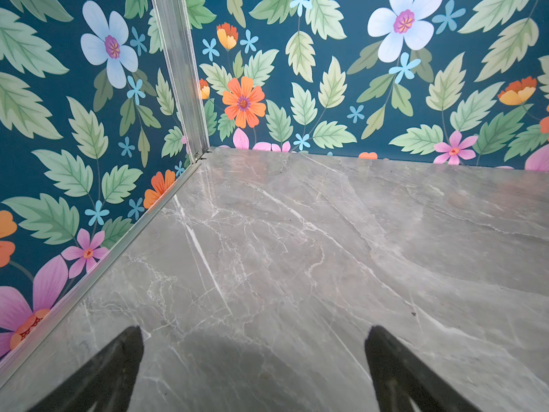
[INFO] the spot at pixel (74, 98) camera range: 0.26 meters
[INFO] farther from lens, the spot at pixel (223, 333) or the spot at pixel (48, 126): the spot at pixel (48, 126)
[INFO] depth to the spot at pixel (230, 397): 0.16 meters
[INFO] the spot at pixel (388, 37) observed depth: 0.35 meters
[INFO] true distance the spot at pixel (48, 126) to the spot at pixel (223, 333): 0.28 meters
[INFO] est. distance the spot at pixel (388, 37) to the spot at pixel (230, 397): 0.45 meters
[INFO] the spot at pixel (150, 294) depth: 0.22 meters
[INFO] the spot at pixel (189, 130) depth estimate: 0.47 meters
